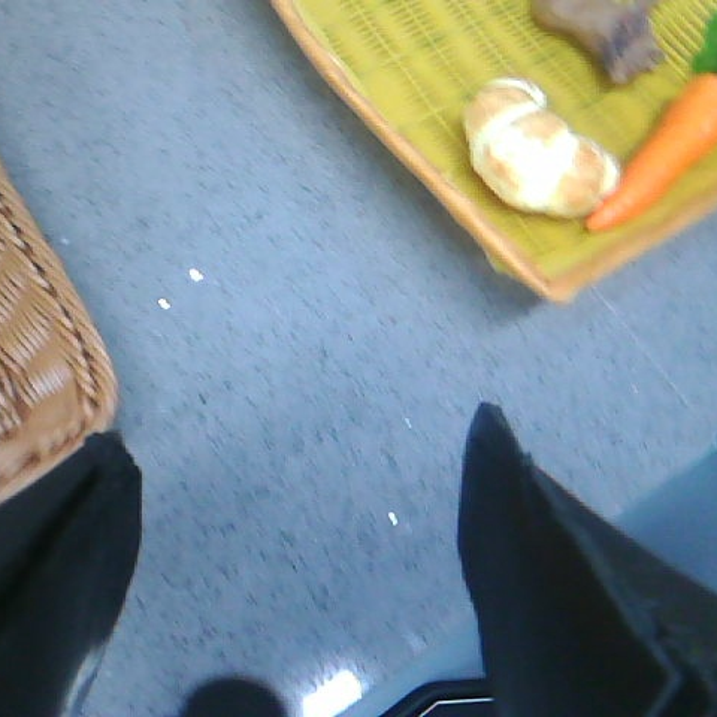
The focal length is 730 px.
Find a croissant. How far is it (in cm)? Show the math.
Location: (547, 171)
Edges: (474, 100), (592, 210)
Span in pixels = sqrt((592 - 474)^2 + (210 - 100)^2) = 161 px
Actual span ≈ 9.2 cm
Distance from the camera = focal length * actual span / span in pixels = 730 * 9.2 / 161 = 41.7 cm
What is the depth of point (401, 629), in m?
0.34
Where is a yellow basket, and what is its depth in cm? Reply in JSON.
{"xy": [408, 60], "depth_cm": 48.4}
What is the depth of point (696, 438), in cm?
40.2
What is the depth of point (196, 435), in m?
0.36
